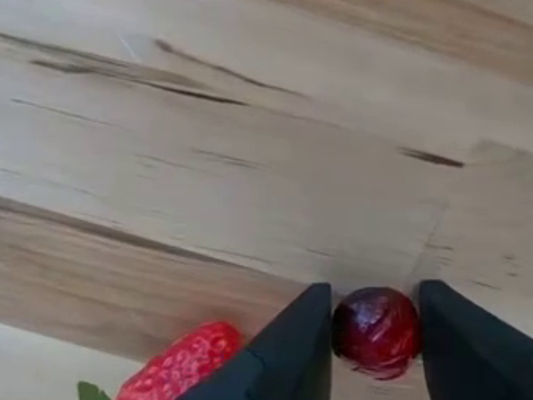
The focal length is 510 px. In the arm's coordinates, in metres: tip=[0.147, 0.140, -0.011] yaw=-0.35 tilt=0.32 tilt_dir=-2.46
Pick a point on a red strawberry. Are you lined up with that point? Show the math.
Red strawberry: at (204, 349)
Spot straight below the gripper: (378, 306)
Error right in the picture ~ -0.038 m
Error up in the picture ~ -0.011 m
Picture right, in the arm's axes = (cos(yaw), sin(yaw)) = (cos(-0.35), sin(-0.35)) = (0.939, -0.343)
Picture up, in the arm's axes = (-sin(yaw), cos(yaw)) = (0.343, 0.939)
Move = error right * picture right + error up * picture up = -0.038 * (0.939, -0.343) + (-0.011) * (0.343, 0.939) = (-0.039, 0.003) m
Target = tip + move = (0.147, 0.140) + (-0.039, 0.003) = (0.108, 0.143) m
Length of the move = sqrt((-0.039)**2 + 0.003**2) = 0.039 m
Lined up (within 0.02 m)? 0.039 >= 0.02, so no
